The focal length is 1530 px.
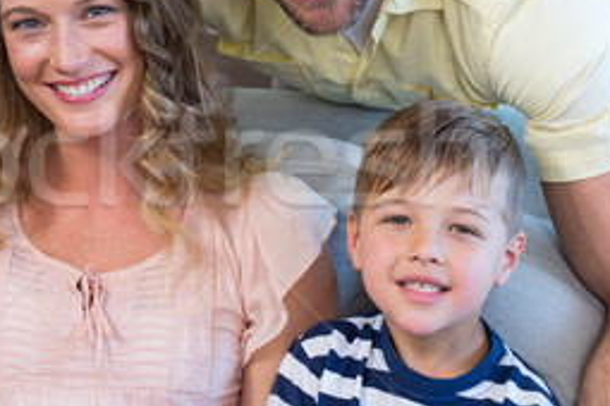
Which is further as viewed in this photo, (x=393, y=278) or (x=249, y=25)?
(x=249, y=25)

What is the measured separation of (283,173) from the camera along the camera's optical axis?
5.22 ft

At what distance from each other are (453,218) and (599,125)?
215 mm

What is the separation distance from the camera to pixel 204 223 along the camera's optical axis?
4.99 feet

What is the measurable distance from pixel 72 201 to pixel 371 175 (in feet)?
1.04

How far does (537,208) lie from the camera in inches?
69.1

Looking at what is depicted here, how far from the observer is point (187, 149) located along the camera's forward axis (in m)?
1.51

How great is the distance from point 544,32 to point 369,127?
1.11 ft

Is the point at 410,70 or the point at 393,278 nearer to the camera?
the point at 393,278

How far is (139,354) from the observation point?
1483mm

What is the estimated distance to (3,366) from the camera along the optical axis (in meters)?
1.50

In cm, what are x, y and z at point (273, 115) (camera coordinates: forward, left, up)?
(183, 4, 10)

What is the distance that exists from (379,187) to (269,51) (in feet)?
1.45

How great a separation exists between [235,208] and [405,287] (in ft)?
0.71

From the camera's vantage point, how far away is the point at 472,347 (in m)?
1.44

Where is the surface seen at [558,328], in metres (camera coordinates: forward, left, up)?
(1.53, -0.25, -0.12)

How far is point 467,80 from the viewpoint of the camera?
1.68 m

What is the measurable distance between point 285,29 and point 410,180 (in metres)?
0.43

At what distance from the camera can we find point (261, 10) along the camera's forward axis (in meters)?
1.79

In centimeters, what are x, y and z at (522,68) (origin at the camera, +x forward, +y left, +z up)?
(155, -22, 13)
